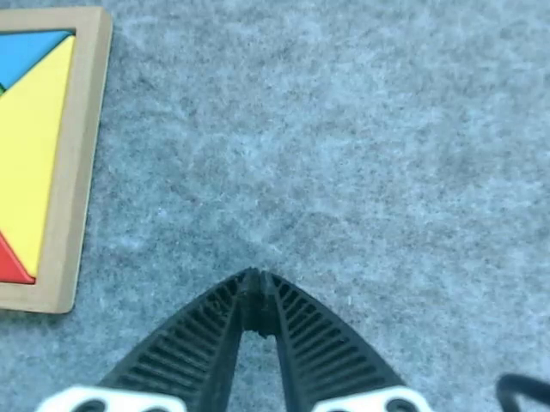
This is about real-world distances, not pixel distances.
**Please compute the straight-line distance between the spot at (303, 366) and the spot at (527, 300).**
~8.2 centimetres.

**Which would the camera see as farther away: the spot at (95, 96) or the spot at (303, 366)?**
The spot at (95, 96).

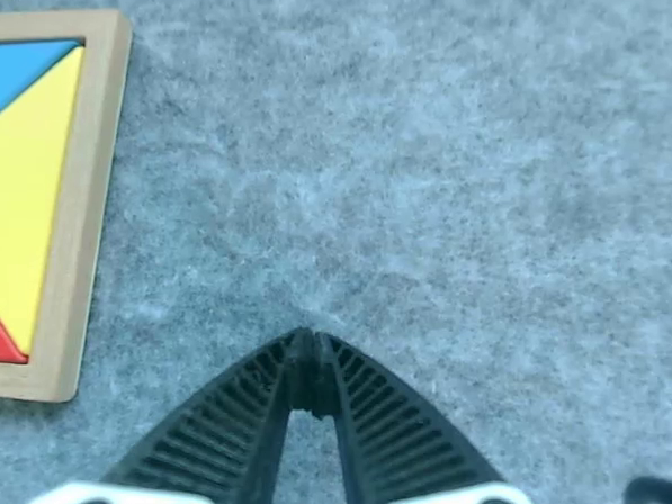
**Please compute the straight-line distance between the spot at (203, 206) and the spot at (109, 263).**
~3.3 centimetres.

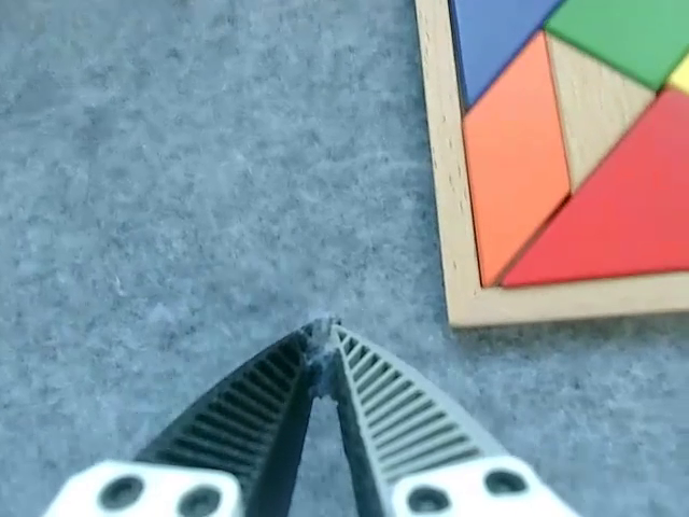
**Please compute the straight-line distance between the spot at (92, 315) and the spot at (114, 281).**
~1.3 centimetres.

